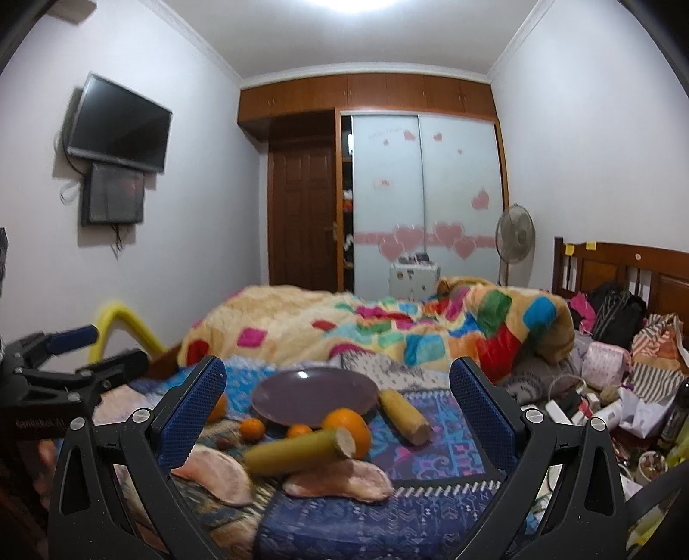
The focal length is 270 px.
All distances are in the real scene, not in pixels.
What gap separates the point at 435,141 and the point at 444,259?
106.5 centimetres

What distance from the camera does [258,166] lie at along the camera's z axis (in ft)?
9.31

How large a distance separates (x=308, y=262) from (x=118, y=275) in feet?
6.79

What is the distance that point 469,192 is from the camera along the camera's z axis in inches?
80.20

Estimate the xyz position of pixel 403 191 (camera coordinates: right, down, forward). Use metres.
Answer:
(0.568, -0.815, 2.146)

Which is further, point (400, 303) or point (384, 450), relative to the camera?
point (400, 303)

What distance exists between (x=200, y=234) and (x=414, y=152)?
191.7 centimetres

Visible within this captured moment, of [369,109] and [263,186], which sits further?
[263,186]

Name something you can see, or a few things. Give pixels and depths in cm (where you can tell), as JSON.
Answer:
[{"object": "orange", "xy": [349, 429]}, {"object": "pomelo segment", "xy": [340, 478], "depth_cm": 21.1}, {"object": "patterned cloth", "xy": [345, 517]}, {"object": "yellow-green stalk", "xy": [297, 450], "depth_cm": 21.4}]

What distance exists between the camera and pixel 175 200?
1.51 m

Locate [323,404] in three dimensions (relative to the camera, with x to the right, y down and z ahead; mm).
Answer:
(-21, 181, 379)

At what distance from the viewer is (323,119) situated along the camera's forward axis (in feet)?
7.42

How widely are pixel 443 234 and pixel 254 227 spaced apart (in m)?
1.98

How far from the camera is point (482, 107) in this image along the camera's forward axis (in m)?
1.84

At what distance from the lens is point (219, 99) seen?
1793mm

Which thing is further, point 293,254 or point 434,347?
point 293,254

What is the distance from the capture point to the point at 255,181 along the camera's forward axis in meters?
2.77

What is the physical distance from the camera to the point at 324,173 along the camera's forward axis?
9.044 ft
